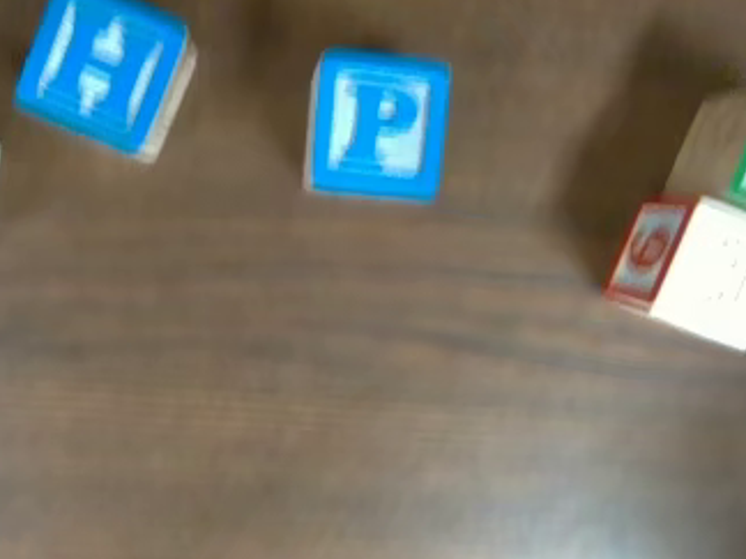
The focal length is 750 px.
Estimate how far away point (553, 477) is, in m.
0.226
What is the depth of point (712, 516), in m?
0.233
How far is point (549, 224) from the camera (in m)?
0.213
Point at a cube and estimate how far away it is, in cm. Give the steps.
Position in the image: (109, 63)
Opposite edges: (79, 134), (136, 0)
Size in pixels = √((136 − 79)² + (134 − 0)²) = 146 px
True size ≈ 3.2 cm
Distance = focal length × true size / size in pixels = 750 × 3.2 / 146 = 16.4 cm
